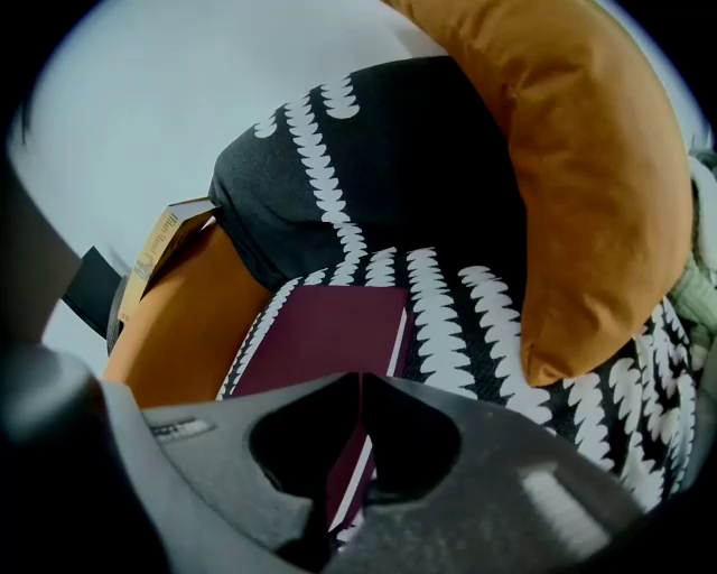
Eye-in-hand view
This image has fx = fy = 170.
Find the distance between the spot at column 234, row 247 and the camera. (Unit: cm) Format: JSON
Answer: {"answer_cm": 29}
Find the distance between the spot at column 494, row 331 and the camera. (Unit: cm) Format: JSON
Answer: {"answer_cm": 14}
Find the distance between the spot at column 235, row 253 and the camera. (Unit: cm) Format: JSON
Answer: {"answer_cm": 29}
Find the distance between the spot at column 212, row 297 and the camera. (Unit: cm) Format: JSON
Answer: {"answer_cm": 24}
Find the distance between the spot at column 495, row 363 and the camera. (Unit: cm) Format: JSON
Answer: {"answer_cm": 12}
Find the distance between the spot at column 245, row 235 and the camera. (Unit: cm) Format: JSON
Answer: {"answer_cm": 29}
